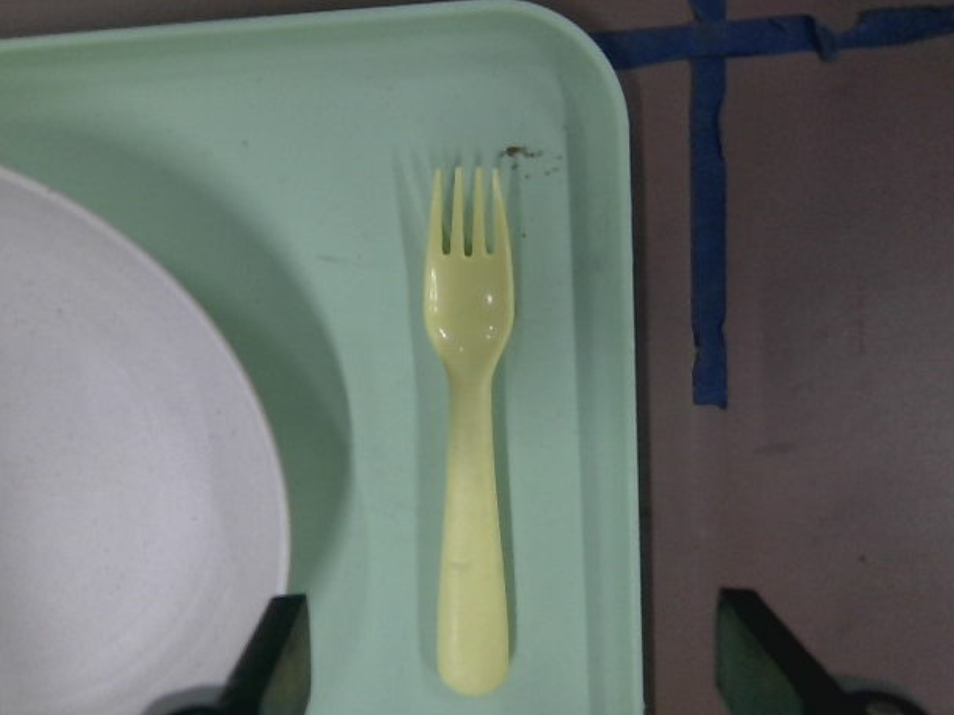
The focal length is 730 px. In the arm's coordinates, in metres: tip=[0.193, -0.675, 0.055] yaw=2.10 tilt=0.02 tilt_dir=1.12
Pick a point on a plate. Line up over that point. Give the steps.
Plate: pixel (118, 508)
Where the gripper would land: (495, 524)
Gap right in the picture ≈ -0.112 m
Gap up in the picture ≈ 0.008 m
Picture right, in the arm's axes = (cos(yaw), sin(yaw)) = (cos(2.10), sin(2.10)) = (-0.505, 0.863)
Picture up, in the arm's axes = (-sin(yaw), cos(yaw)) = (-0.863, -0.505)
Move = gap right · picture right + gap up · picture up = -0.112 · (-0.505, 0.863) + 0.008 · (-0.863, -0.505) = (0.050, -0.101) m
New position = tip + move = (0.193, -0.675) + (0.050, -0.101) = (0.243, -0.776) m
Length of the move = √(0.050² + (-0.101)²) = 0.113 m
Already lined up (within 0.02 m)? 0.113 ≥ 0.02, so no
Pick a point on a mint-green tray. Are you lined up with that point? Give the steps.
Mint-green tray: pixel (265, 154)
Where the gripper would land: (495, 524)
Gap right in the picture ≈ -0.061 m
Gap up in the picture ≈ 0.109 m
Picture right, in the arm's axes = (cos(yaw), sin(yaw)) = (cos(2.10), sin(2.10)) = (-0.505, 0.863)
Picture up, in the arm's axes = (-sin(yaw), cos(yaw)) = (-0.863, -0.505)
Move = gap right · picture right + gap up · picture up = -0.061 · (-0.505, 0.863) + 0.109 · (-0.863, -0.505) = (-0.063, -0.108) m
New position = tip + move = (0.193, -0.675) + (-0.063, -0.108) = (0.130, -0.783) m
Length of the move = √((-0.063)² + (-0.108)²) = 0.125 m
Lined up (within 0.02 m)? 0.125 ≥ 0.02, so no
